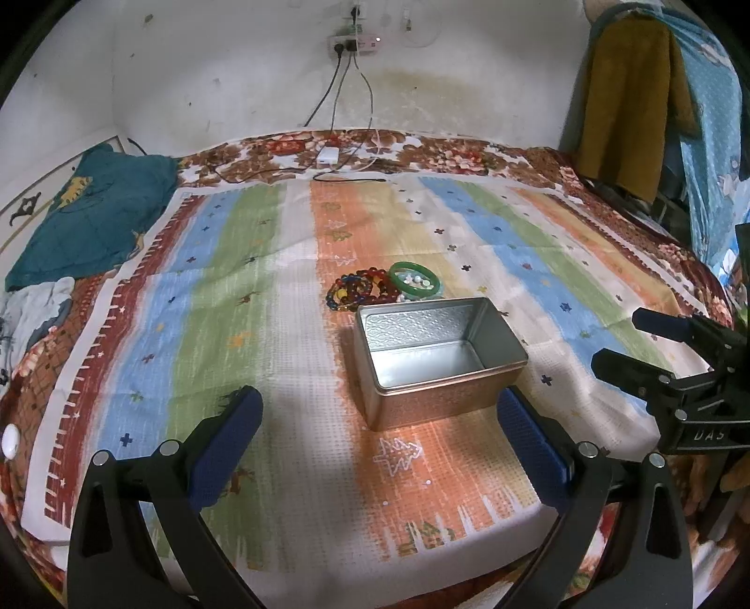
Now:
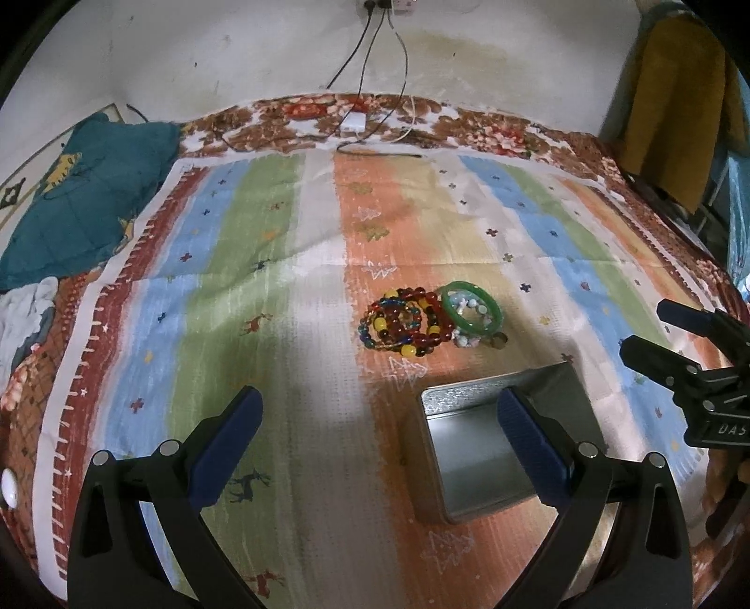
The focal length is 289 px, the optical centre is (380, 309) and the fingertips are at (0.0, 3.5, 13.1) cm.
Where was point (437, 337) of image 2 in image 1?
[385, 298]
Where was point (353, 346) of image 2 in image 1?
[320, 309]
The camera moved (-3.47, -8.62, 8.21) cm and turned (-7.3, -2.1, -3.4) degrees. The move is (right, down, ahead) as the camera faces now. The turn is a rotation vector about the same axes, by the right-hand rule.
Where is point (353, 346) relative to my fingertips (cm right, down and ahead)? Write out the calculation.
Match in image 1: (320, 309)
Lens distortion: small
With the camera's turn undone = (320, 309) rotated by (7.3, 2.1, 3.4) degrees = (332, 269)
Shift in y = 269 - 346 = -77 px
Pixels from centre = 269 - 309 = -40 px
Depth = (focal length * move down - pixels from centre * move ahead) / shift = (289 * (-8.62) - (-40) * 8.21) / (-77) = (-2491.18 - (-328.4)) / (-77) = -2162.78 / (-77) = 28.1 cm
Right of the camera = (x - centre x) * depth / focal length = (353 - 380) * 28.1 / 289 = -2.6 cm
Down from the camera = (y - centre y) * depth / focal length = (346 - 309) * 28.1 / 289 = 3.6 cm
Offset = (right, down, depth) - fingertips = (-2.6, 3.6, 28.1) - (0.0, 3.5, 13.1) = (-2.6, 0.1, 15.0) cm
If I closed now, would that point be between the fingertips? no
